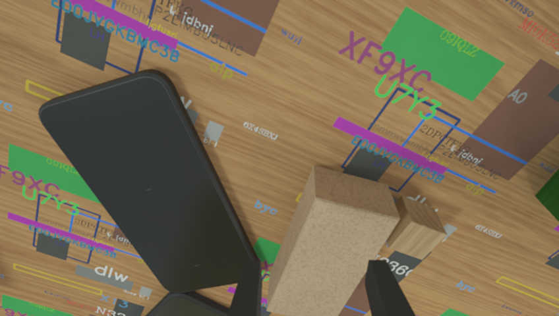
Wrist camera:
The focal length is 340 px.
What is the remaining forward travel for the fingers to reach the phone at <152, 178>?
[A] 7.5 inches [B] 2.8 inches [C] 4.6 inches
[B]
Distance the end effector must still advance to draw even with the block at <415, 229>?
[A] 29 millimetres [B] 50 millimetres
[B]
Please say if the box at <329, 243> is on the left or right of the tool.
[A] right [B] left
[A]
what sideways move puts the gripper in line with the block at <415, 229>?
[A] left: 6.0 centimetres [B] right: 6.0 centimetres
[B]
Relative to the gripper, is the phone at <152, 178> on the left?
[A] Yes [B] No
[A]
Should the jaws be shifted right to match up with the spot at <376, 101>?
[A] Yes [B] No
[A]
